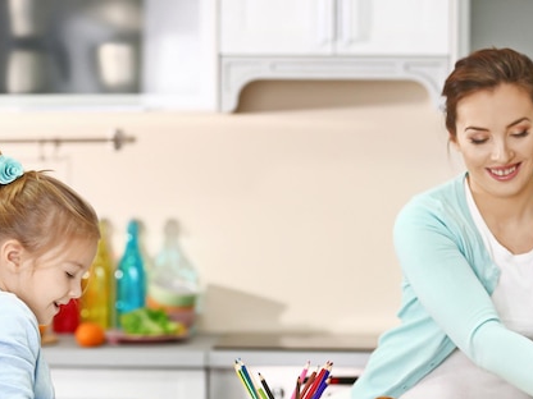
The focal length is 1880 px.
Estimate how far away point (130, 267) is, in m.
5.487
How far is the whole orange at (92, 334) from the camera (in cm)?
515.2
